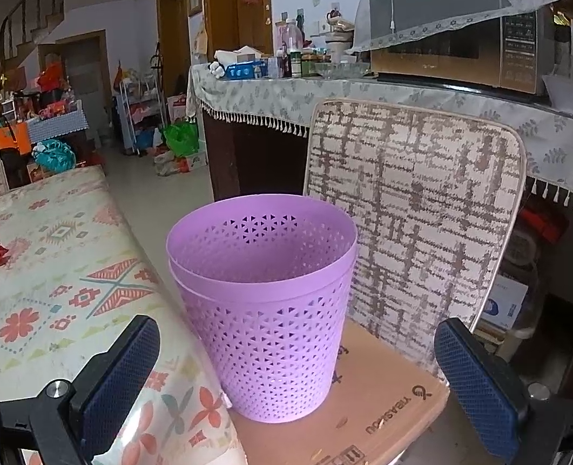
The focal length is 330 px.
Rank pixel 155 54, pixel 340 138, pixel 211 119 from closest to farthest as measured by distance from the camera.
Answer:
pixel 340 138, pixel 211 119, pixel 155 54

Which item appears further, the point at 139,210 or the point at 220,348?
the point at 139,210

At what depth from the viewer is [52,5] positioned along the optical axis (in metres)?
3.03

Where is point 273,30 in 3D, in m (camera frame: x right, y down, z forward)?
(-0.091, -1.275, 1.820)

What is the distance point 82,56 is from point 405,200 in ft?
17.09

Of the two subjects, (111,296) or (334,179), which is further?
(334,179)

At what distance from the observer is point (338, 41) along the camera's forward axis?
4.076 ft

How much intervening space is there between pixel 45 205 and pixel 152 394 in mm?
552

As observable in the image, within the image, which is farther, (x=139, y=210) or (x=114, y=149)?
(x=114, y=149)

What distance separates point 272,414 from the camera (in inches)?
15.12

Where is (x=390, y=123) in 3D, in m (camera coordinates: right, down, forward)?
(0.170, -0.179, 0.505)

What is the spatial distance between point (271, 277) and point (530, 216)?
0.93 m

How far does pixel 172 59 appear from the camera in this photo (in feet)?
11.40

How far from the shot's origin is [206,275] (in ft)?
1.38

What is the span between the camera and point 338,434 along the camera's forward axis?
0.38 metres

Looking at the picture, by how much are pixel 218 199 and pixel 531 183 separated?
5.522 feet

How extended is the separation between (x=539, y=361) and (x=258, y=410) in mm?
1123

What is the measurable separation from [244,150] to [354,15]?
0.89 m

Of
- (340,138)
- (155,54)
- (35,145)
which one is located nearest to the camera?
(340,138)

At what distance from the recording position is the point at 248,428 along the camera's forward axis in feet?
1.28

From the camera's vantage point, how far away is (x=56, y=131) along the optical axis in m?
2.39

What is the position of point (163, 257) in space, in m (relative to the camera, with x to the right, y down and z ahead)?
(-0.692, 0.141, 1.776)

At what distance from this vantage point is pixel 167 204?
240.7 centimetres
